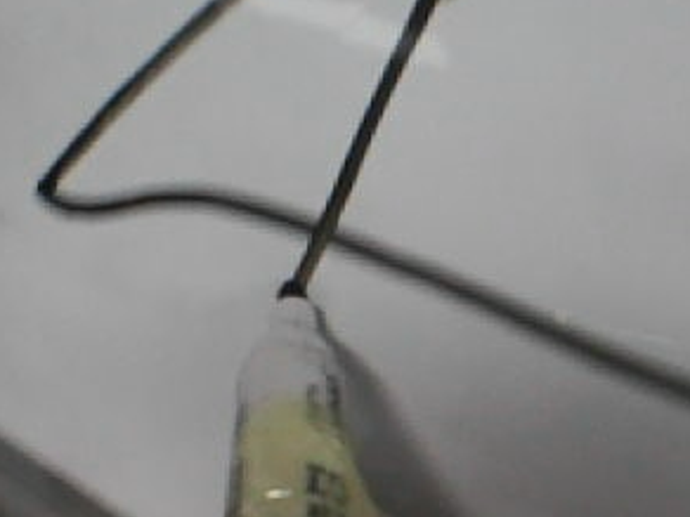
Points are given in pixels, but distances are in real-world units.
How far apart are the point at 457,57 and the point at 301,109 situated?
28 mm

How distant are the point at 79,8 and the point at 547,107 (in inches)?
3.51

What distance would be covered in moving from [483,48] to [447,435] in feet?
0.188

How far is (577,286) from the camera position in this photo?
0.526ft

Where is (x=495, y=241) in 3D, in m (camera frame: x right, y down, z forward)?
(0.021, -0.002, 0.166)

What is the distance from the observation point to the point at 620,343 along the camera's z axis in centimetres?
15.8

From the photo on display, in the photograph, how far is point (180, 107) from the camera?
0.195 meters

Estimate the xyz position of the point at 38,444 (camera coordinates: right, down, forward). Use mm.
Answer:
(-62, 37, 229)

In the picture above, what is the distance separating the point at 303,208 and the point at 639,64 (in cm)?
5.7

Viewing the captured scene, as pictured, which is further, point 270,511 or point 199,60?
point 199,60

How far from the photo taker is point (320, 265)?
0.602ft

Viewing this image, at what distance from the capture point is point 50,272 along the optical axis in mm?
218

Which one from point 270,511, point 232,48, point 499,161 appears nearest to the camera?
point 270,511

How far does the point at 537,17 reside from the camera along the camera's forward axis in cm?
15.8

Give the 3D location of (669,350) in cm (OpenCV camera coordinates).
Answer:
(4.3, 1.2, 15.4)

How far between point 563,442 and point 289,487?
0.178 ft

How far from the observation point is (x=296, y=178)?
0.184 m

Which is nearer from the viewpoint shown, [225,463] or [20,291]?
[225,463]

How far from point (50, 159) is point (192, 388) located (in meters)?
0.051

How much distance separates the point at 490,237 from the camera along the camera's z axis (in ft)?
0.546

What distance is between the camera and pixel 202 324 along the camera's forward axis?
7.85 inches

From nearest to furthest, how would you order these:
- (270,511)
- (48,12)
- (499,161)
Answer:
(270,511), (499,161), (48,12)

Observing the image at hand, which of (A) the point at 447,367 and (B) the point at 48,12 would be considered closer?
(A) the point at 447,367
